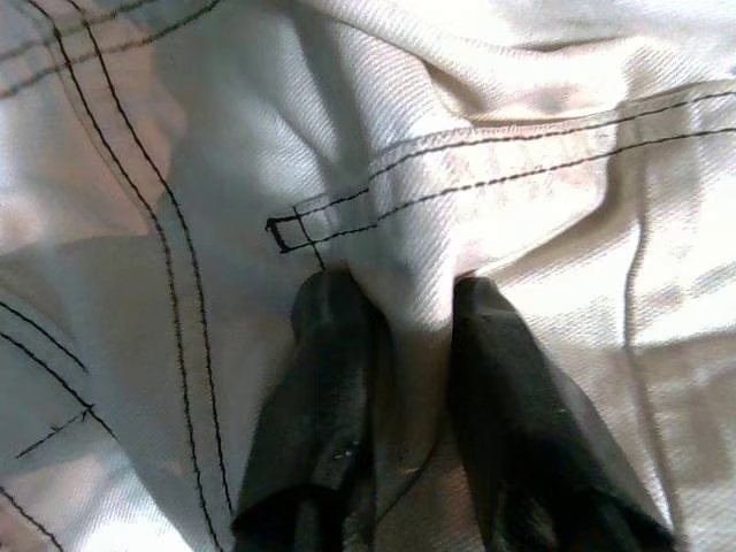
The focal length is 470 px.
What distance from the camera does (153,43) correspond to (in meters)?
0.092

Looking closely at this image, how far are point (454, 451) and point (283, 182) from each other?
58mm

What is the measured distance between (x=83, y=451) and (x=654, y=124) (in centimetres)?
13.3

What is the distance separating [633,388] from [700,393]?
11mm

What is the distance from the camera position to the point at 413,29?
0.071 meters

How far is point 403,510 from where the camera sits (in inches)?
3.12

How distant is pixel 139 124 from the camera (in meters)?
0.094

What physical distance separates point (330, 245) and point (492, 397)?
0.137 feet

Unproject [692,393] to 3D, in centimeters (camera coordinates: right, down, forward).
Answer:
(5.9, 2.3, 8.4)

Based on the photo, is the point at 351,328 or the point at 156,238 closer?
the point at 351,328

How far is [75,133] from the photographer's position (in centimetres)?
9.4

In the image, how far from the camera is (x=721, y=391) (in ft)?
0.272

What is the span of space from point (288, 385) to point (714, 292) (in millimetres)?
85

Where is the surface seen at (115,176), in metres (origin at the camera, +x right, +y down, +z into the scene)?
(-0.051, -0.019, 0.095)

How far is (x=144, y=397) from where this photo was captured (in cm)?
9.2

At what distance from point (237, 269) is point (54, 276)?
37mm

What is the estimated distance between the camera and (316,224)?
0.293 ft

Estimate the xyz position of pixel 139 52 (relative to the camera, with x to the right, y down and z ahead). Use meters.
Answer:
(-0.045, -0.043, 0.092)

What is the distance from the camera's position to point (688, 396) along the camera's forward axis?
8.4cm
